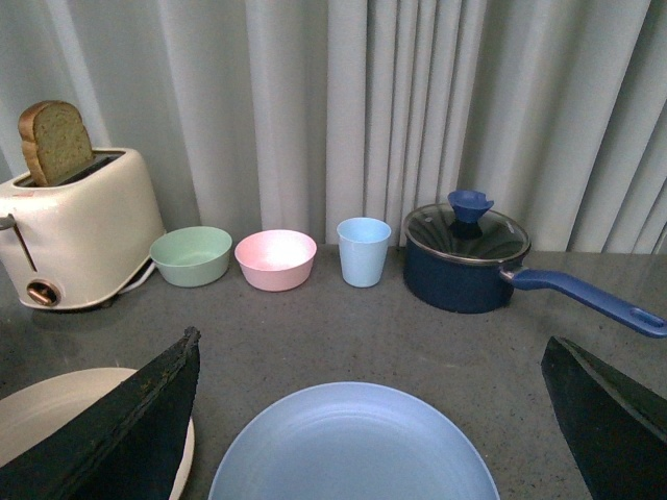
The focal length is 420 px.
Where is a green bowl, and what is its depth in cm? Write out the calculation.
Position in the image: (191, 255)
Edges: (151, 256), (228, 256)
Size in pixels = 228 - 151 = 77 px
Actual size: about 11.0 cm
Depth = focal length * actual size / size in pixels = 420 * 11.0 / 77 = 60.0 cm
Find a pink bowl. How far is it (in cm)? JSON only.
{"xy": [274, 257], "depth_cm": 64.3}
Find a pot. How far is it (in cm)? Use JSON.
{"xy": [466, 250], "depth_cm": 51.8}
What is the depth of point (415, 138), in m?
0.60
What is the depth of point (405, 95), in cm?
56.6
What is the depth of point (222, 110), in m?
0.62
